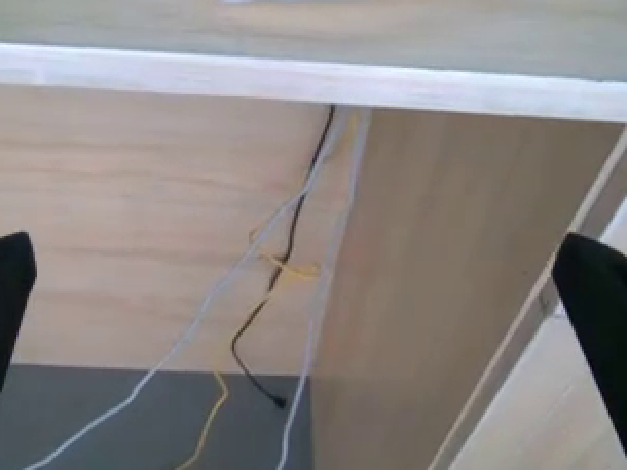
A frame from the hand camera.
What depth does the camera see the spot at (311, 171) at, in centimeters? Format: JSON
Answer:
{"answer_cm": 100.6}
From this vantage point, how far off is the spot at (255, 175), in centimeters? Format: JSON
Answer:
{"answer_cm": 101.3}
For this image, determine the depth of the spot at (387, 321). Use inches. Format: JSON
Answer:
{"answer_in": 31.5}
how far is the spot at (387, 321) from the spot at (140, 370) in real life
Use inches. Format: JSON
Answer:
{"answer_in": 27.8}
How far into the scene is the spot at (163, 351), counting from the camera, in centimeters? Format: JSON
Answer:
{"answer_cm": 130.3}
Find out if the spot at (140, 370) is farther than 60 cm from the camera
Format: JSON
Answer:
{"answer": true}
